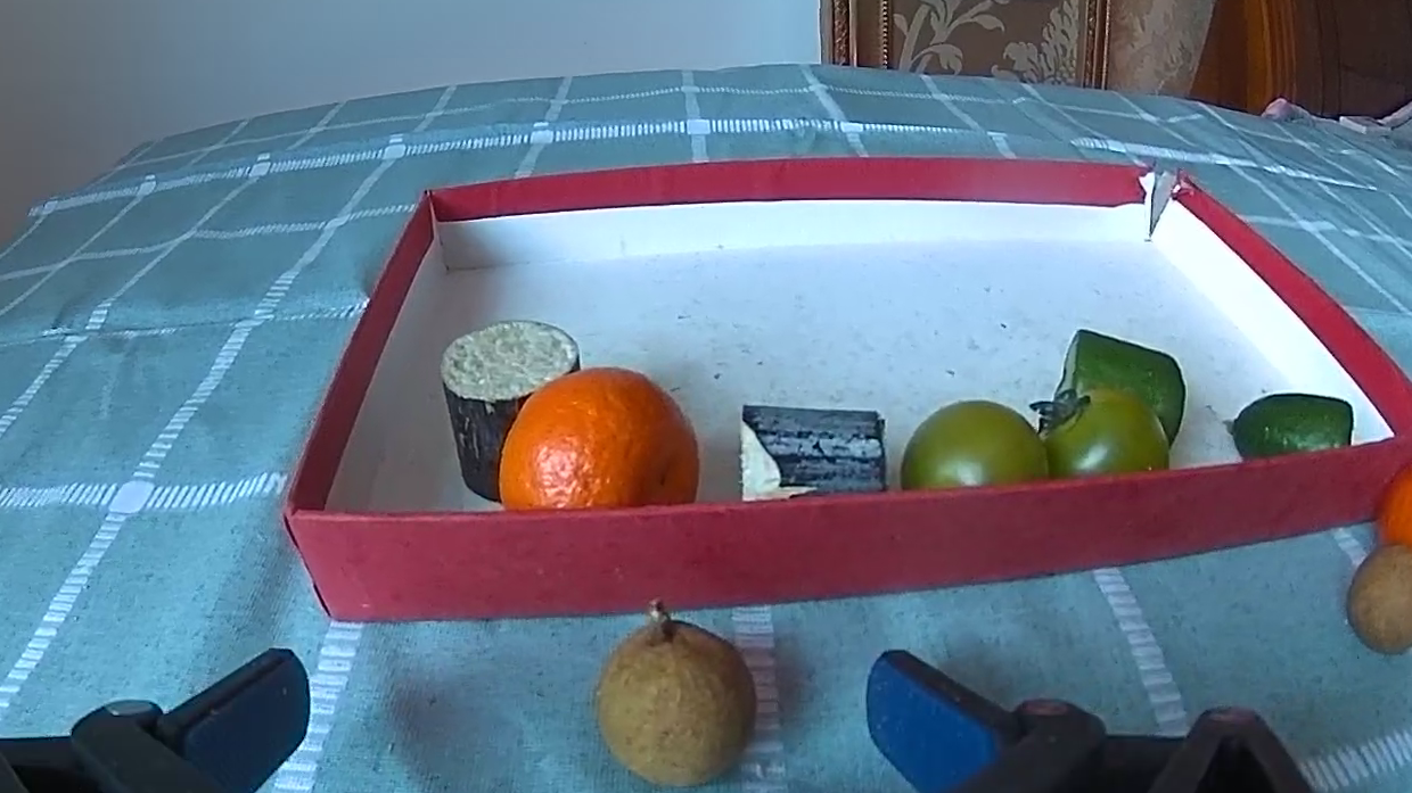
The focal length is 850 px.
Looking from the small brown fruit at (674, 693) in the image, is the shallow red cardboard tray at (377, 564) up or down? up
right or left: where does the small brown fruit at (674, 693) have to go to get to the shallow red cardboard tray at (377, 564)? left
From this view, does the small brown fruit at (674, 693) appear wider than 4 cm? nope
